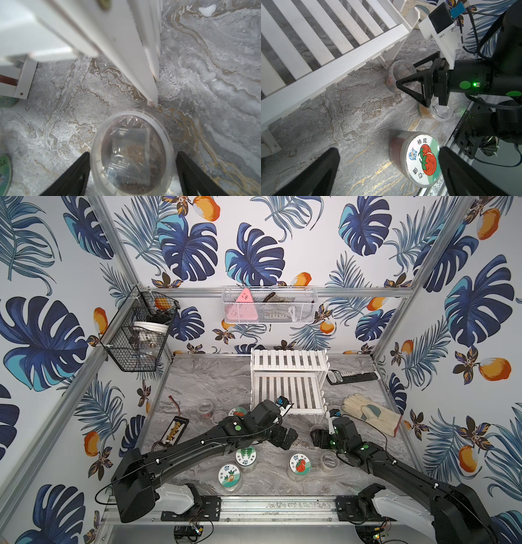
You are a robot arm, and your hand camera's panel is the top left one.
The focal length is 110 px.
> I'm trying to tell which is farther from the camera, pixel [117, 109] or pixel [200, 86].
Pixel [117, 109].
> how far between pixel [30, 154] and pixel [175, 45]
0.313 m.
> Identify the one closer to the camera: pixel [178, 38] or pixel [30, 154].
Pixel [178, 38].
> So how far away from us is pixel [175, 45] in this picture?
0.159 m.
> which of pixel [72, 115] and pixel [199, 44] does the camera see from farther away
Pixel [72, 115].
